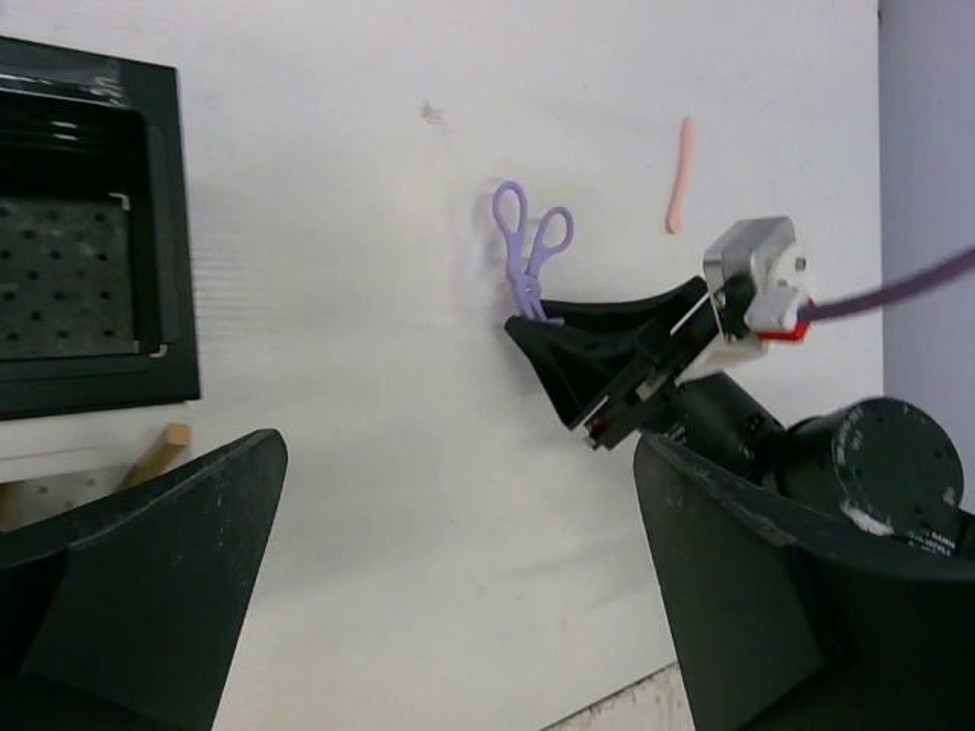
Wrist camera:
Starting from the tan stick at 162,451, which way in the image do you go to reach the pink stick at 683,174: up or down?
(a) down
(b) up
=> b
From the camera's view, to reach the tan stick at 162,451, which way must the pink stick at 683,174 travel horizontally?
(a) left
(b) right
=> a
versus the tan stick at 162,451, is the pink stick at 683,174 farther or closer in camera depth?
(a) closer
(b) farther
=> b
